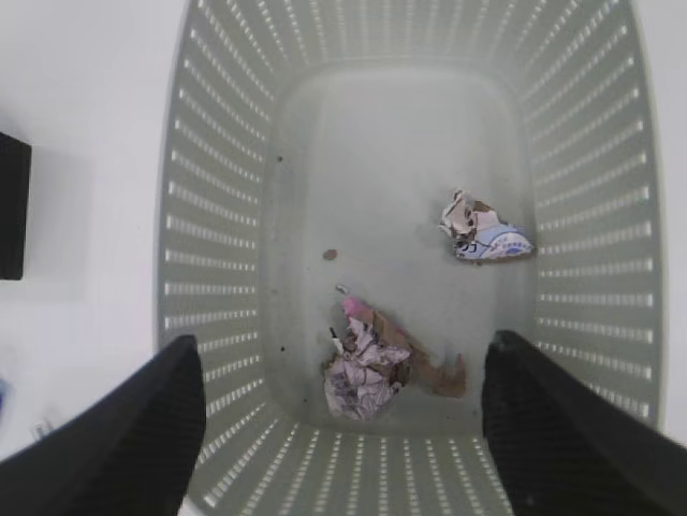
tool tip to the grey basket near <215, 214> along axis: 9.6 cm
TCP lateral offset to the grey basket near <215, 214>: left by 4.8 cm
